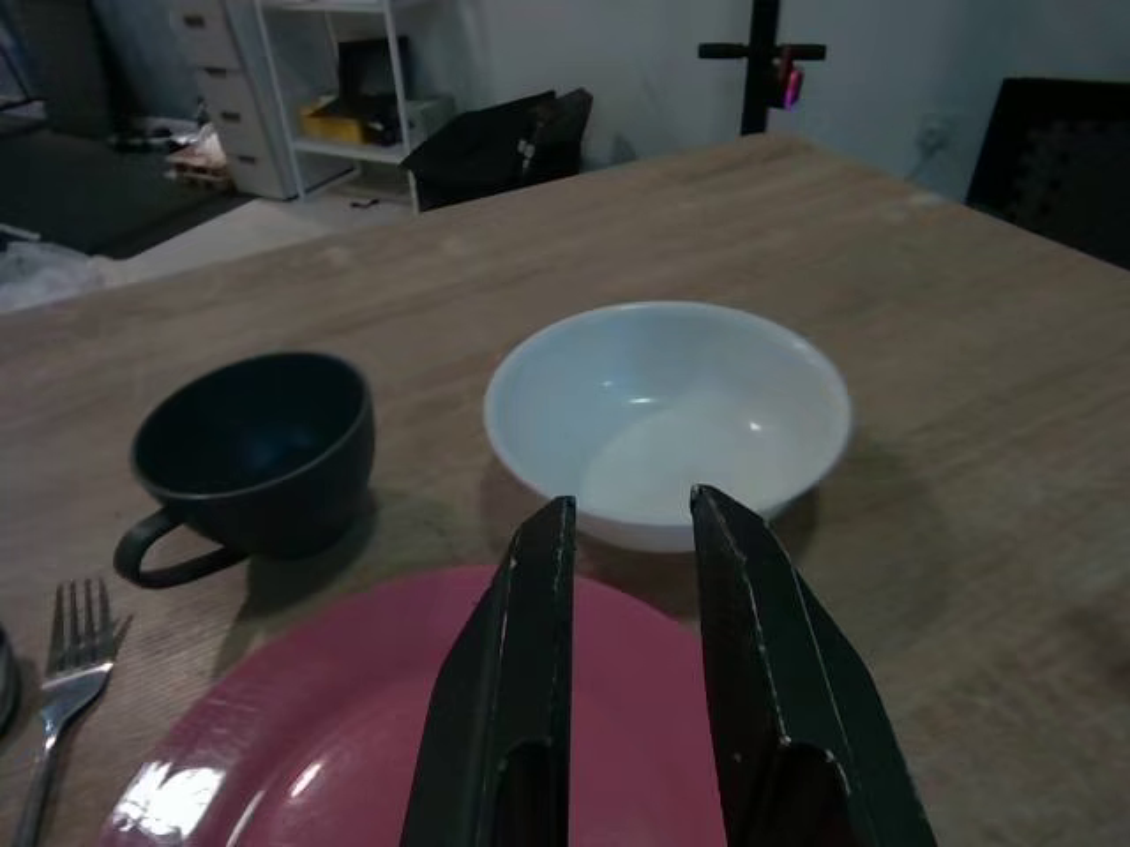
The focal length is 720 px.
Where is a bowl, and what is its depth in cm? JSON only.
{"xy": [625, 404], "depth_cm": 36.4}
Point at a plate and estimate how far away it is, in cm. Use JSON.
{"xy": [295, 750], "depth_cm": 23.8}
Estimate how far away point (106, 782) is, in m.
0.240
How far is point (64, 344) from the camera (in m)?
0.474
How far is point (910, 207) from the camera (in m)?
0.558
